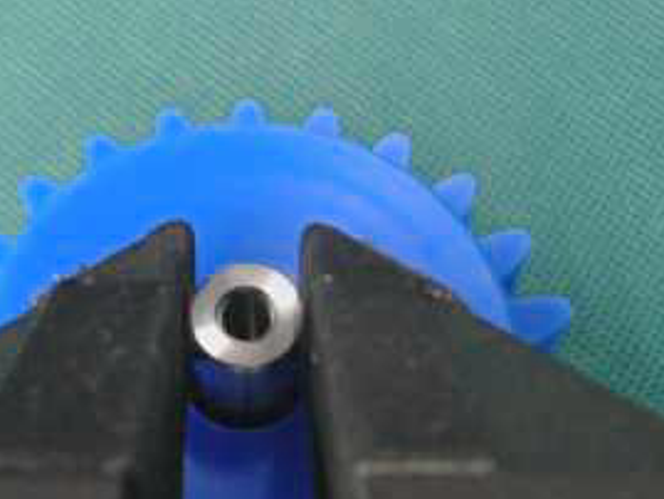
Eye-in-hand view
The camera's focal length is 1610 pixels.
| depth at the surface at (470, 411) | 10.6 centimetres. |
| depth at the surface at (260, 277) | 14.6 centimetres. |
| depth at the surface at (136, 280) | 13.2 centimetres. |
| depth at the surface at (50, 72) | 23.2 centimetres. |
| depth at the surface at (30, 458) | 9.7 centimetres. |
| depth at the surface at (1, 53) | 23.3 centimetres. |
